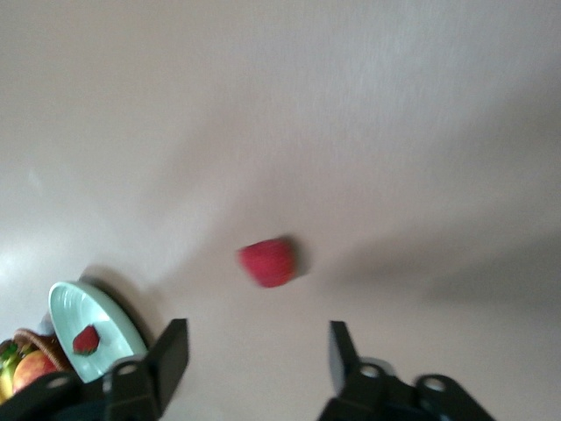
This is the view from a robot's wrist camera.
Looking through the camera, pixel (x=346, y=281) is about 216 mm away.
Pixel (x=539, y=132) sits 142 mm from the camera.
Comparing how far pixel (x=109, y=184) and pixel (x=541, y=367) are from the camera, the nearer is pixel (x=541, y=367).
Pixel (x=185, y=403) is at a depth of 387 mm.
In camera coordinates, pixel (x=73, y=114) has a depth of 320 mm.
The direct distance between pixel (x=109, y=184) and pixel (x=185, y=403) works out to 260 mm.
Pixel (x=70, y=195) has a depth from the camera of 374 mm.
